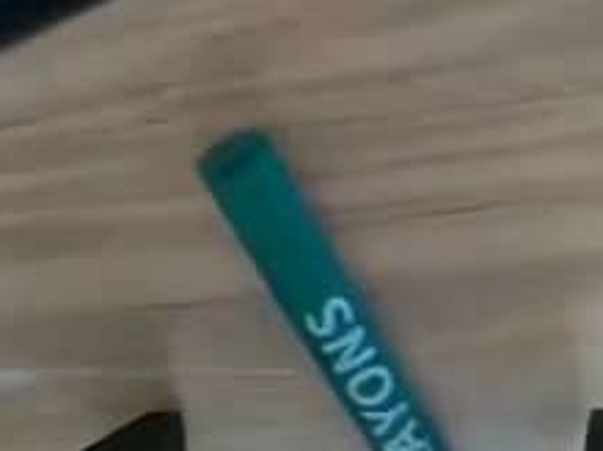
- how far the surface at (100, 127) from the surface at (524, 325)
[A] 5.1 centimetres
[B] 10.0 centimetres
- A
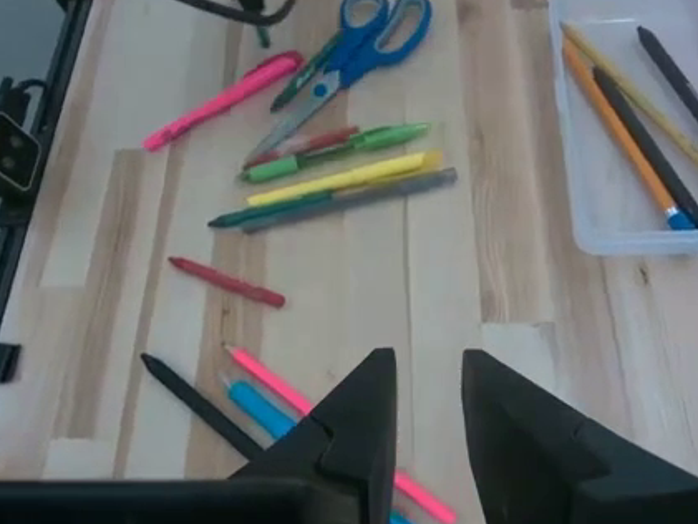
- how far the surface at (206, 70) from the surface at (436, 72)
[A] 18.4 centimetres
[B] 139.5 centimetres
[C] 36.2 centimetres
[D] 71.0 centimetres
- A
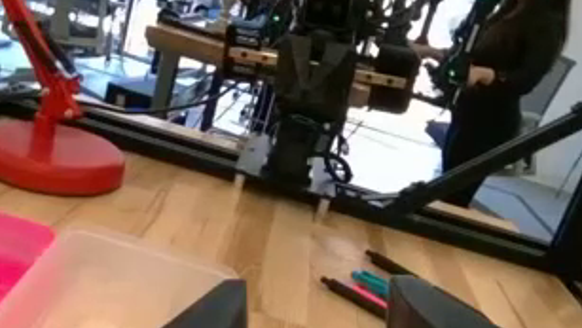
- how far the surface at (99, 209) from the surface at (14, 131)
[A] 129.1 centimetres
[B] 30.1 centimetres
[C] 14.5 centimetres
[D] 62.3 centimetres
- C
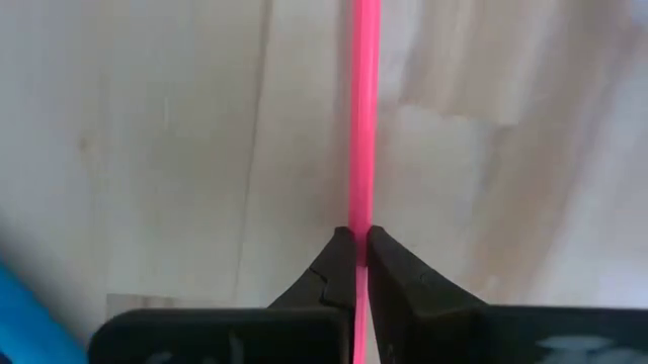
- how far the surface at (330, 219) from the surface at (429, 163)
[A] 2.8 centimetres
[B] 1.4 centimetres
[C] 4.0 centimetres
[D] 1.9 centimetres
- C
